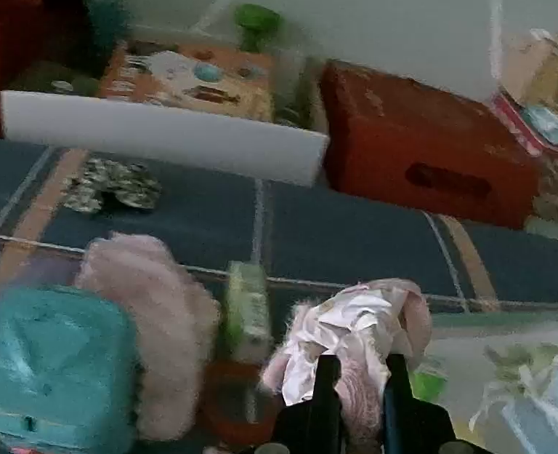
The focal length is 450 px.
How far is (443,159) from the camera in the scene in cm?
59.9

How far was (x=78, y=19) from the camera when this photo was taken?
24.35 inches

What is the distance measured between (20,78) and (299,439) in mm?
578

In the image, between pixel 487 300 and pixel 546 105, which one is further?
pixel 546 105

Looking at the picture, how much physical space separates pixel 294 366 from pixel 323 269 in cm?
27.0

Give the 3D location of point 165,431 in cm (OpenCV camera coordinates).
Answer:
(-7.0, 11.6, 23.7)

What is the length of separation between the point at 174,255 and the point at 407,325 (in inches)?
10.52

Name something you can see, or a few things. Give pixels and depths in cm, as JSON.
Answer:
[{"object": "teal box", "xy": [51, 378], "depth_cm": 17.6}, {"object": "dark blue cloth", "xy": [370, 218], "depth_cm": 47.5}, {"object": "pink-and-white soft toy", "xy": [357, 335], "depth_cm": 12.4}, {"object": "black-and-white spotted scrunchie", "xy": [110, 184], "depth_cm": 37.3}]

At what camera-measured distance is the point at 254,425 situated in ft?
0.85

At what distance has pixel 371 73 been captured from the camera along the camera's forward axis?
0.74 m

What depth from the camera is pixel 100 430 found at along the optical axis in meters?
0.17

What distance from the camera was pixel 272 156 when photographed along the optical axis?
1.713ft

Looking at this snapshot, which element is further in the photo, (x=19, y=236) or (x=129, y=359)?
(x=19, y=236)

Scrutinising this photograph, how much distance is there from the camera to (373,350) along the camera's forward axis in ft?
0.39

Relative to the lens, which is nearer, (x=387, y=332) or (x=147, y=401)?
(x=387, y=332)

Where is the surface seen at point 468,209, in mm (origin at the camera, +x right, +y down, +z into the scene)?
(284, -28, 634)

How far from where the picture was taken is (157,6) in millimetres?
685

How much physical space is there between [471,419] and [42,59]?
66.8cm
